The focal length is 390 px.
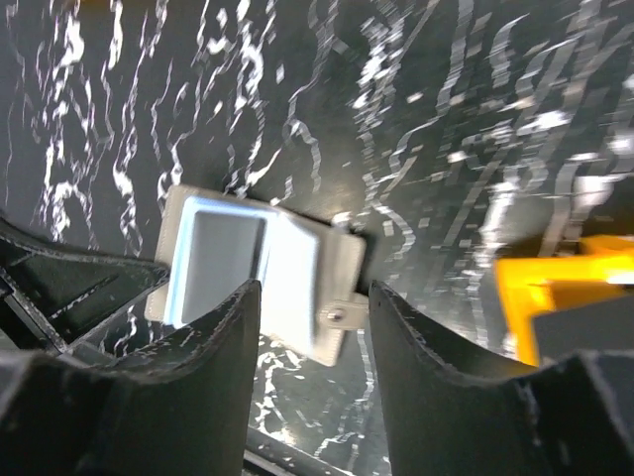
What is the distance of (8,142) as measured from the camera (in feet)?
1.333

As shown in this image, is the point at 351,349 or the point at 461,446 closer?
the point at 461,446

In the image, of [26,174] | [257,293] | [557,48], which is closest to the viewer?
[257,293]

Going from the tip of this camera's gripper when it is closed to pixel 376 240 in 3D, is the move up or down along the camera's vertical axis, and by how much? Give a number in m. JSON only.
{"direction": "up", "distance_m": 0.021}

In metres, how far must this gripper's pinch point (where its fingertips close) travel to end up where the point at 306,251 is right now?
0.113

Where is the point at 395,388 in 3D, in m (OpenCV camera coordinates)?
(0.020, 0.038, 0.102)

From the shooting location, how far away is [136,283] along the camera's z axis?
0.274m

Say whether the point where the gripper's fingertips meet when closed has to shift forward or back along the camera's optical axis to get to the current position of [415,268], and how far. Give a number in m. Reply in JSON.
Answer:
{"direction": "forward", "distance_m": 0.122}

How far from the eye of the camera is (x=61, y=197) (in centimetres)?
38.7

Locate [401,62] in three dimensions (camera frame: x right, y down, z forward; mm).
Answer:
(54, -120, 258)

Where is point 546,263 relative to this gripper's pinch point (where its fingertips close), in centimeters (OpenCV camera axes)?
(11.5, -0.9, 4.3)

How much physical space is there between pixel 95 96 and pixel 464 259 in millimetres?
352

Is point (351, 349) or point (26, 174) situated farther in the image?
point (26, 174)

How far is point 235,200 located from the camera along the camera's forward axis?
0.286m

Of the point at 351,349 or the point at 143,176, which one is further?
the point at 143,176

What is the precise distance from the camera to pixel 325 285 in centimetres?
26.6

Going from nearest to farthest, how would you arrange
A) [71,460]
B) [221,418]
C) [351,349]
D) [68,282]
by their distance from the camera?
[71,460], [221,418], [68,282], [351,349]

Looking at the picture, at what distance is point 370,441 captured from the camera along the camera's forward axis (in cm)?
29.8

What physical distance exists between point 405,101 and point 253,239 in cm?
14.6

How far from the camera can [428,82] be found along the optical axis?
0.832 feet

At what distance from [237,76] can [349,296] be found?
0.190m

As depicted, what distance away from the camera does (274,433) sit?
0.329 metres

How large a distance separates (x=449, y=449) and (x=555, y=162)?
223 mm

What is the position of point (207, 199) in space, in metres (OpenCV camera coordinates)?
(-0.079, -0.030, 0.272)

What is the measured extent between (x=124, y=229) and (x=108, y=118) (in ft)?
0.338

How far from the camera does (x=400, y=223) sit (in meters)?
0.271

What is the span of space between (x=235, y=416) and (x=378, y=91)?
230mm
